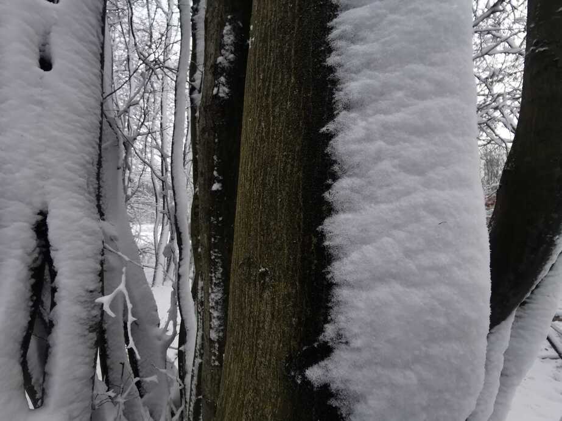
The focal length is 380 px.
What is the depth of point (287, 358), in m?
0.289
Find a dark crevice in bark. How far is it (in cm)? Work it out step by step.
Position in the image: (39, 315)
Endpoints: (34, 406), (45, 213)
Apparent size = sqrt((45 - 34)^2 + (406 - 213)^2) = 193 px
Physical size: about 27.0 cm
Depth = focal length * physical size / apparent size = 380 * 27.0 / 193 = 53.2 cm
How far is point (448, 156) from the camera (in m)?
0.288
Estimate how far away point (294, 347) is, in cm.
28.9
